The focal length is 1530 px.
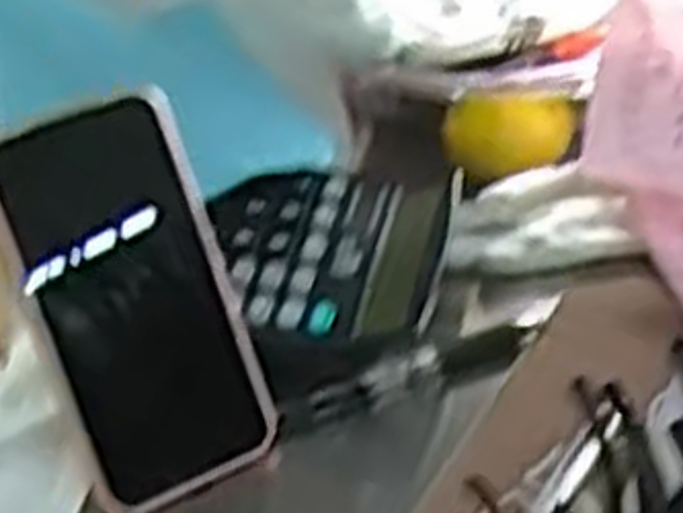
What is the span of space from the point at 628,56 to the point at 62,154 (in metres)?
0.270

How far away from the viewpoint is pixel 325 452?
672 mm

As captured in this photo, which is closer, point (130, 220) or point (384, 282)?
point (130, 220)

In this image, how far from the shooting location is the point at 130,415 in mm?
626

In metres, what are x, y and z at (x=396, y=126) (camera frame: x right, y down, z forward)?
(0.032, -0.075, 0.880)

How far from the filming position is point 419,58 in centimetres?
76.2

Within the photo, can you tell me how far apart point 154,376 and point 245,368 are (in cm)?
4.1

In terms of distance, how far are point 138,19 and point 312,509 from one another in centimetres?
36.3

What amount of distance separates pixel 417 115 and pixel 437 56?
0.119 m

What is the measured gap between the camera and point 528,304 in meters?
0.751

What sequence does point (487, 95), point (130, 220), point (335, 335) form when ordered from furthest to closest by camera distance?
point (487, 95)
point (335, 335)
point (130, 220)

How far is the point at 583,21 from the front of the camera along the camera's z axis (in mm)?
818

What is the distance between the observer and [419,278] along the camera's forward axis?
69.4cm

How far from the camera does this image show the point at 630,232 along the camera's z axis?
0.746 meters

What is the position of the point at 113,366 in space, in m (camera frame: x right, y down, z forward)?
(-0.090, 0.044, 0.623)

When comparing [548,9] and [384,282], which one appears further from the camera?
[548,9]

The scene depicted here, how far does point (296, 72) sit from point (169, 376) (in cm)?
23.2

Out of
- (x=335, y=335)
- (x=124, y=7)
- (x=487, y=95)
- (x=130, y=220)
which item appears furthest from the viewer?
(x=124, y=7)

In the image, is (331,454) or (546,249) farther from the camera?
(546,249)

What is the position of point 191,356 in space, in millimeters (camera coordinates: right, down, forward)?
(-61, 41, 639)

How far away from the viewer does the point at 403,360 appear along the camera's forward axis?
683mm

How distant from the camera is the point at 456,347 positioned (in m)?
0.698

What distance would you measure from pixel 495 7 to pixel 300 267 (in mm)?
181
